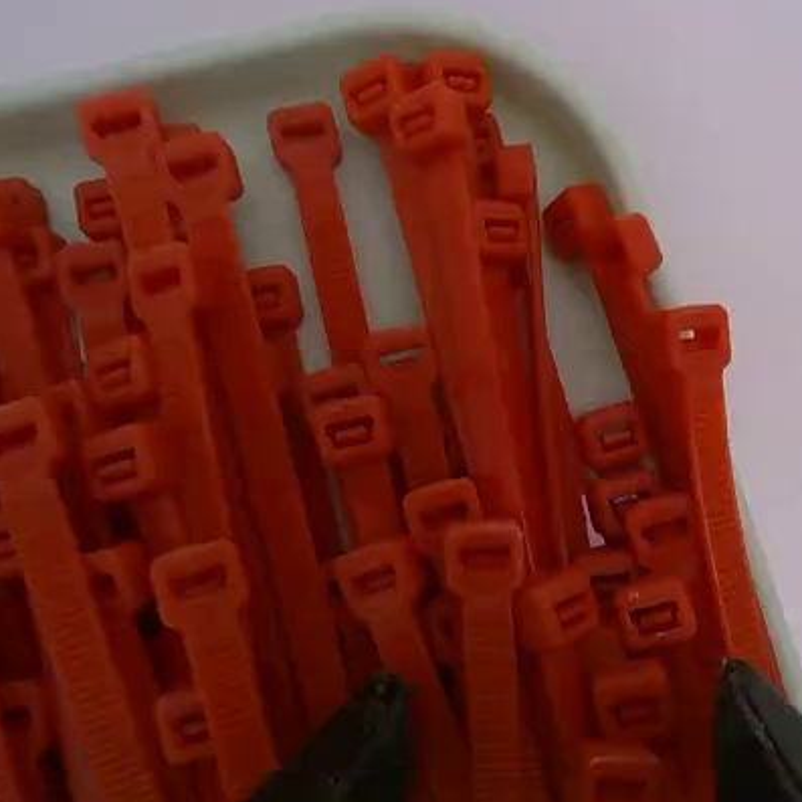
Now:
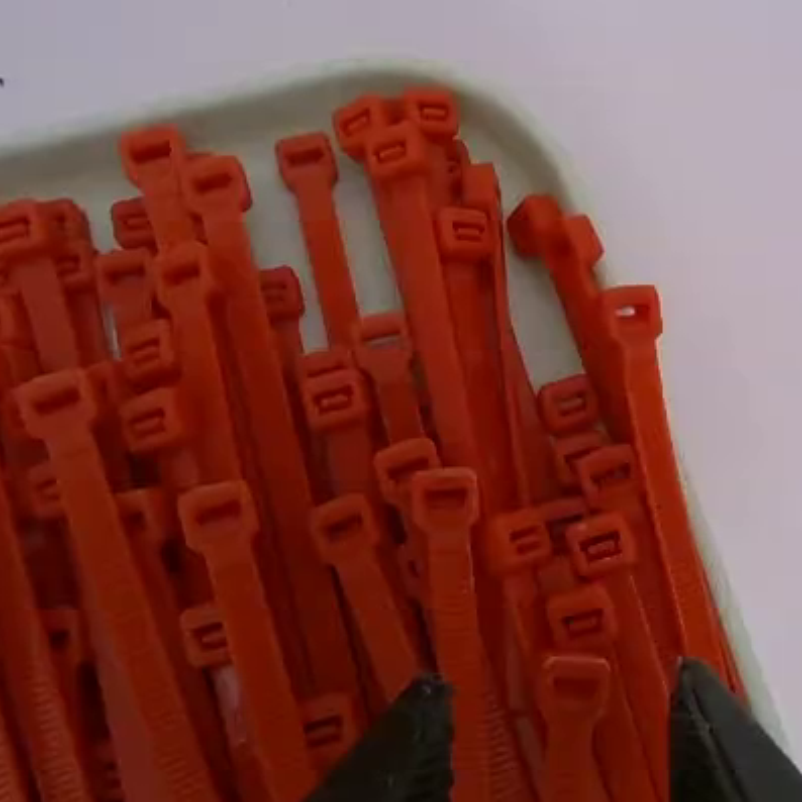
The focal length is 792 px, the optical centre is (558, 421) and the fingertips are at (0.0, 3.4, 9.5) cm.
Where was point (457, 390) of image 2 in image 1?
[494, 423]
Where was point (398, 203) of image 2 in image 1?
[422, 189]
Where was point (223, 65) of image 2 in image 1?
[204, 14]
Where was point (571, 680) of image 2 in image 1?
[617, 783]
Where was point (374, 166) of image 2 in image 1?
[399, 141]
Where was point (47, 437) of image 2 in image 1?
out of view
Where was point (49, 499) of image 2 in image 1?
[2, 558]
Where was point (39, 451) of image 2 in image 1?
out of view
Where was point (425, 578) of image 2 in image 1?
[459, 653]
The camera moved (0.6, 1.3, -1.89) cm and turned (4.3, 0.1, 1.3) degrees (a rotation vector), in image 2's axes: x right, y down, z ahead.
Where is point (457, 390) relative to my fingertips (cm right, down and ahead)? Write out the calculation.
Match in image 1: (494, 423)
Lens distortion: small
Corrected for the turn = (494, 423) rotated by (-4.3, -0.1, -1.3) degrees = (493, 484)
Parallax in y = 484 - 390 = 94 px
Pixels from centre = 484 - 421 = 63 px
Depth = (focal length * move down - pixels from centre * move ahead) / parallax = (792 * 1.3 - 63 * (-1.89)) / 94 = (1029.6 - (-119.07)) / 94 = 1148.67 / 94 = 12.2 cm
Right of the camera = (x - centre x) * depth / focal length = (457 - 558) * 12.2 / 792 = -1.6 cm
Down from the camera = (y - centre y) * depth / focal length = (390 - 421) * 12.2 / 792 = -0.5 cm
Offset = (right, down, depth) - fingertips = (-1.6, -0.5, 12.2) - (0.0, 3.4, 9.5) = (-1.6, -3.9, 2.7) cm
Between the fingers? no
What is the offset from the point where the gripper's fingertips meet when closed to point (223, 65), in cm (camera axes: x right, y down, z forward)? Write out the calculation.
Match in image 1: (204, 14)
Lens distortion: small
Corrected for the turn = (204, 14) rotated by (-4.3, -0.1, -1.3) degrees = (206, 94)
Parallax in y = 94 - 65 = 29 px
Pixels from centre = 94 - 421 = -327 px
Depth = (focal length * move down - pixels from centre * move ahead) / parallax = (792 * 1.3 - (-327) * (-1.89)) / 29 = (1029.6 - 618.03) / 29 = 411.57 / 29 = 14.2 cm
Right of the camera: about -6.1 cm
Down from the camera: about -6.5 cm
Offset = (right, down, depth) - fingertips = (-6.1, -6.5, 14.2) - (0.0, 3.4, 9.5) = (-6.1, -9.9, 4.7) cm
Between the fingers? no
